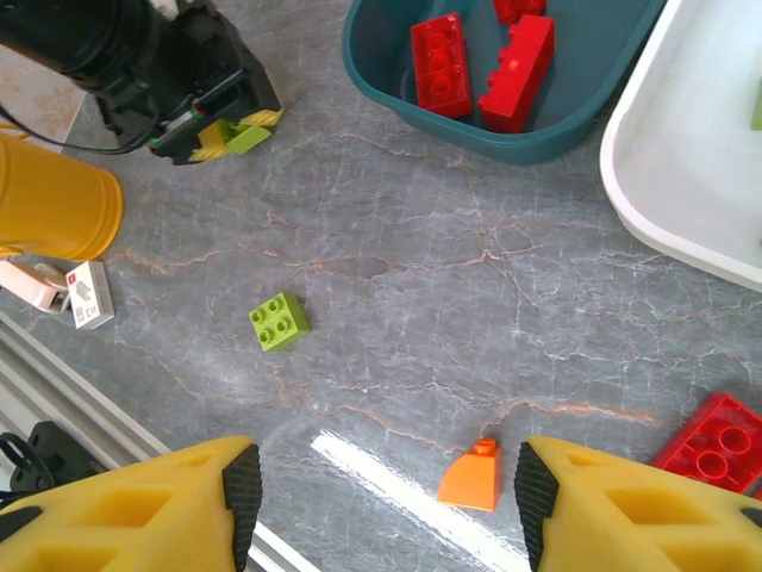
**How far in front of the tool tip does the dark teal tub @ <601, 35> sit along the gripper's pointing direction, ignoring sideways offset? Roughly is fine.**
approximately 26 cm

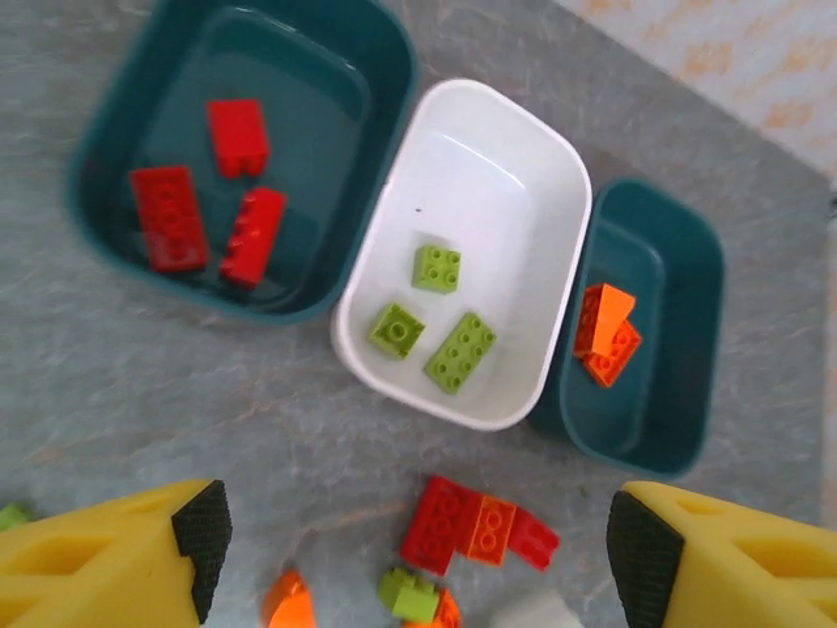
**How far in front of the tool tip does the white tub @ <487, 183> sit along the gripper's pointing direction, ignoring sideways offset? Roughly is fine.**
approximately 39 cm

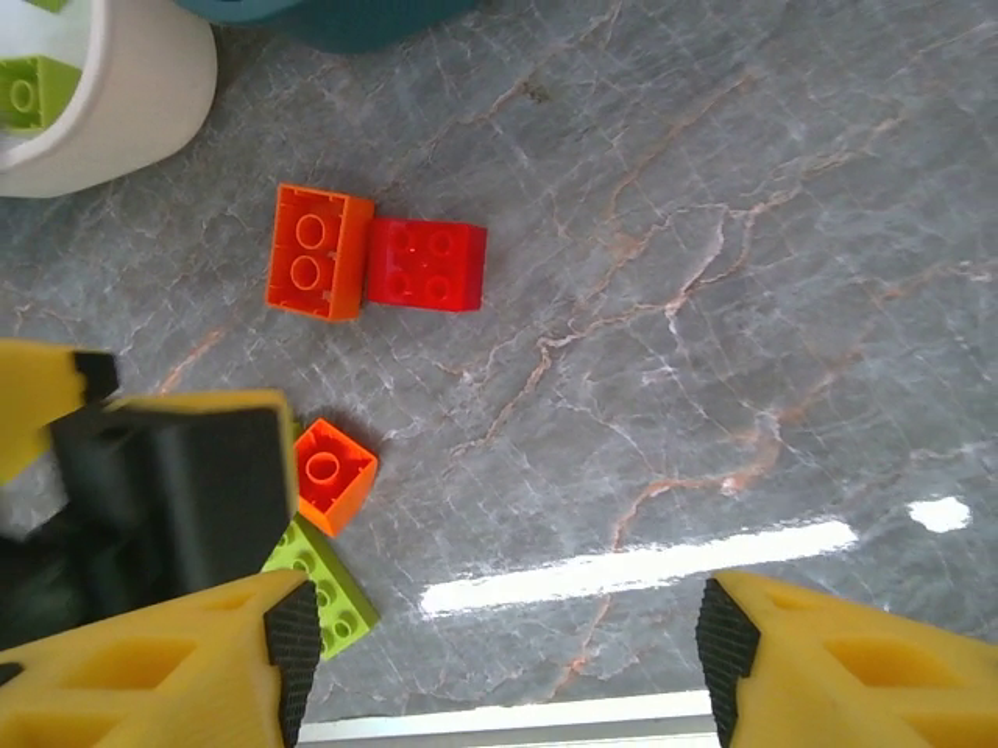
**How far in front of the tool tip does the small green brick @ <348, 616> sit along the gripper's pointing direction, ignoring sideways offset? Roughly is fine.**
approximately 12 cm

